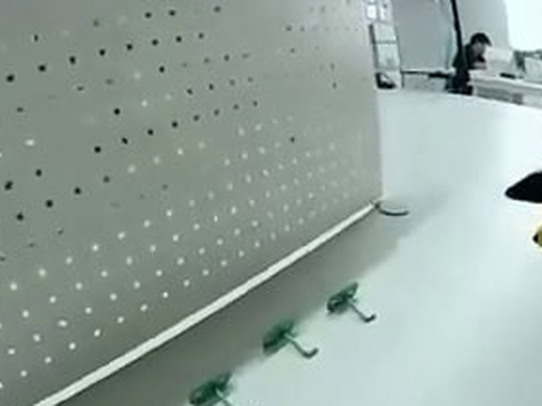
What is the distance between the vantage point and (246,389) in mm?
320

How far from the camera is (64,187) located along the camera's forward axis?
0.946 ft

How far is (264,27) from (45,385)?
42.3 centimetres

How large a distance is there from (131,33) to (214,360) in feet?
0.992

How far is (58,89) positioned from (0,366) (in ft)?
0.766

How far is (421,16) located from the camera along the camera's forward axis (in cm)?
469.9

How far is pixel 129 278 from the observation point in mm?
346

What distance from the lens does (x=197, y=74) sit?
0.364 m

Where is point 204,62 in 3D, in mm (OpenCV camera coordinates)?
(-55, -134, 368)

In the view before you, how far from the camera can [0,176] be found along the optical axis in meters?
0.249

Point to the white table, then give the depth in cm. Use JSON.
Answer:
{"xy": [444, 278], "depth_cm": 45.4}

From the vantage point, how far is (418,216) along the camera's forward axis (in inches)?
24.23

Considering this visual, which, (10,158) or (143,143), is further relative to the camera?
(143,143)

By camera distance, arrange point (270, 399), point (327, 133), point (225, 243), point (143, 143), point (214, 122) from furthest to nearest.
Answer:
point (327, 133)
point (225, 243)
point (214, 122)
point (143, 143)
point (270, 399)

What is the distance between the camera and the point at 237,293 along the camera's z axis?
0.452m

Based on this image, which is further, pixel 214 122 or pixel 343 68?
pixel 343 68

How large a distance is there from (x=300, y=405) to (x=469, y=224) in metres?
0.420

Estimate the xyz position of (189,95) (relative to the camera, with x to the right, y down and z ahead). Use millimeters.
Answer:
(-70, -100, 362)
